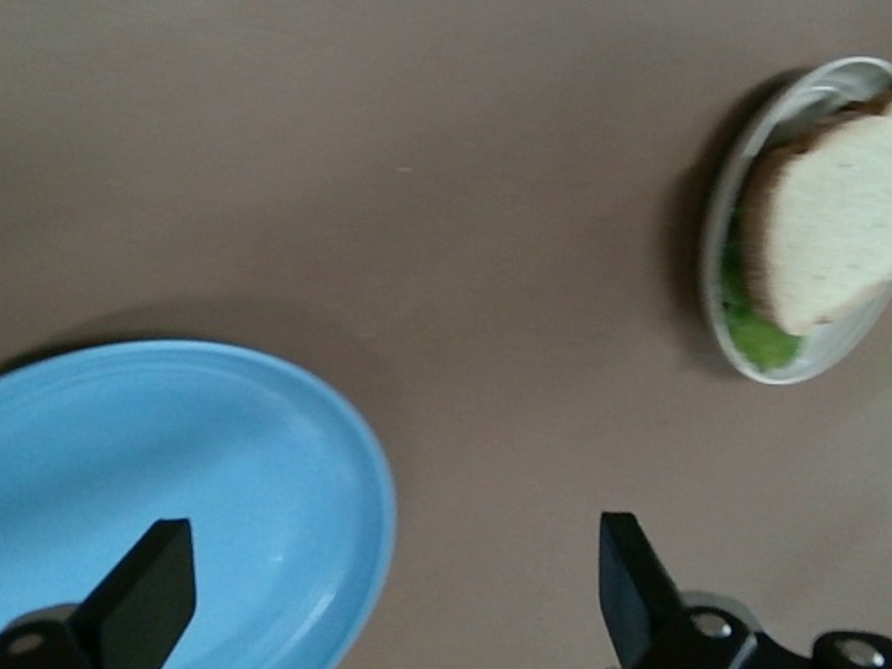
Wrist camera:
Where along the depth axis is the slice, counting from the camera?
13.8 inches

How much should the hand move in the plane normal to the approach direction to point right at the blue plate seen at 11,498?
left by 5.5 inches, then down by 0.9 inches

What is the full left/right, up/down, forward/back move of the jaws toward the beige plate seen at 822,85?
right by 8.9 inches, then up by 5.8 inches, then forward by 9.5 inches

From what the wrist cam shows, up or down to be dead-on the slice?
up

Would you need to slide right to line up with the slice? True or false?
true

